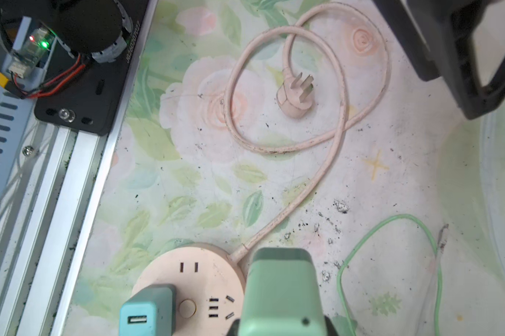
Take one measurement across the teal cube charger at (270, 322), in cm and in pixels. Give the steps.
True size ≈ 2.5 cm
Opposite edges: (240, 322), (325, 322)
Size in the image = 325 - 240 = 85 px
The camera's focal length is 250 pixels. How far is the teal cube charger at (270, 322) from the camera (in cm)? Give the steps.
Distance from the camera = focal length × true size / size in the image = 250 × 2.5 / 85 = 7.4 cm
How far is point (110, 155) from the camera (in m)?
0.255
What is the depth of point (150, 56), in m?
0.268
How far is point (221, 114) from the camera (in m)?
0.267
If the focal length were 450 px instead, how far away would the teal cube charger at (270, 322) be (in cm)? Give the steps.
Distance from the camera = focal length × true size / size in the image = 450 × 2.5 / 85 = 13.2 cm
